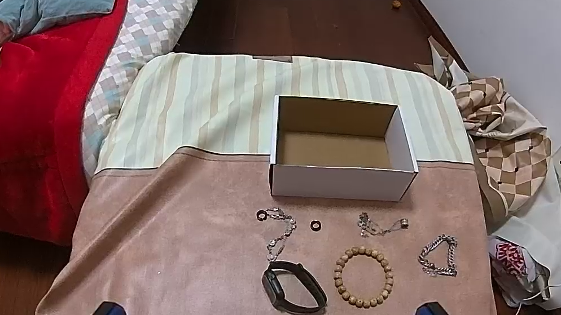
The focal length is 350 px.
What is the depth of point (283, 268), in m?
0.392
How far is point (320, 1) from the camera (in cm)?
157.9
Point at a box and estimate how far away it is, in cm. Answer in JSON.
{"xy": [346, 150], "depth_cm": 49.3}
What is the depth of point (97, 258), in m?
0.389
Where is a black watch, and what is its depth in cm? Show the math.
Pixel: (271, 282)
Endpoints: (261, 282), (326, 294)
Size in the image = sqrt((326 - 261)**2 + (294 - 282)**2) = 66 px
Actual size ~ 7.4 cm
Depth = focal length * actual size / size in the image = 350 * 7.4 / 66 = 39.2 cm
